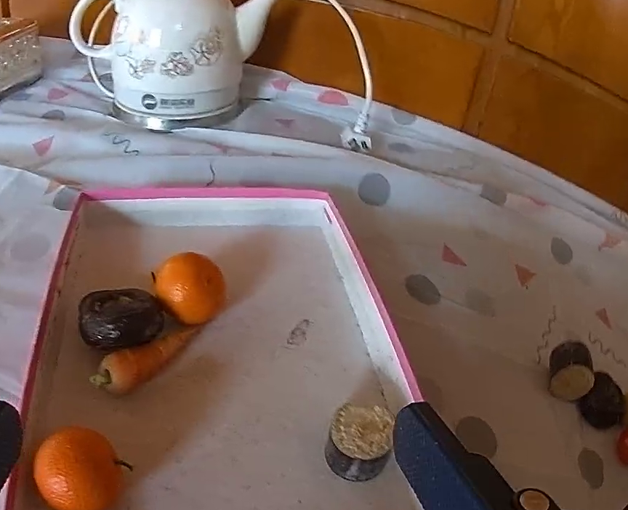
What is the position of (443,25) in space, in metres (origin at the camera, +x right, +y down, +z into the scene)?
(0.171, -0.272, 0.476)

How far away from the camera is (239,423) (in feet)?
0.689

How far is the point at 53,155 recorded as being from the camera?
0.373 metres

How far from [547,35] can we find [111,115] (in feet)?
1.739

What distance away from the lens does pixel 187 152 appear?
392 millimetres

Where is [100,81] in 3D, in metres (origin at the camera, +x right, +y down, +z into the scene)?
(-0.259, -0.226, 0.490)

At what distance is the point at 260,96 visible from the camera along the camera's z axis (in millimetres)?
540

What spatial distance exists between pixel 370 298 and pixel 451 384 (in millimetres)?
76

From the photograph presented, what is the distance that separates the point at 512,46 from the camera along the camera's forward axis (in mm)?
467

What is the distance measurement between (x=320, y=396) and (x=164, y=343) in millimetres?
88

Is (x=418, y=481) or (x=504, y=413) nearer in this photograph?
(x=418, y=481)

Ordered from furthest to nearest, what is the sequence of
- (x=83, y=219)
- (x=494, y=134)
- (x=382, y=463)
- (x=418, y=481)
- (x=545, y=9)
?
1. (x=494, y=134)
2. (x=545, y=9)
3. (x=83, y=219)
4. (x=382, y=463)
5. (x=418, y=481)

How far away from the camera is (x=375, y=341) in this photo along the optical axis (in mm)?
260

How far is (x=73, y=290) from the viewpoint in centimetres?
24.7

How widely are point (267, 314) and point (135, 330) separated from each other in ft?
0.282

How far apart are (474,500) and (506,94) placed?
0.539 meters

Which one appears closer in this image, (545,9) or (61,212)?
(61,212)

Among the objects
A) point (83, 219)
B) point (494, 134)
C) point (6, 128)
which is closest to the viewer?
point (83, 219)

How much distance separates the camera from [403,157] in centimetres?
49.7

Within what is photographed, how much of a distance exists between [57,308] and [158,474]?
0.364 feet

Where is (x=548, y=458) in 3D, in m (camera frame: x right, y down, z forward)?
(0.158, 0.123, 0.237)

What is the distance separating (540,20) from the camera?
1.421 feet

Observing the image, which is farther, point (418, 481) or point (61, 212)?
point (61, 212)
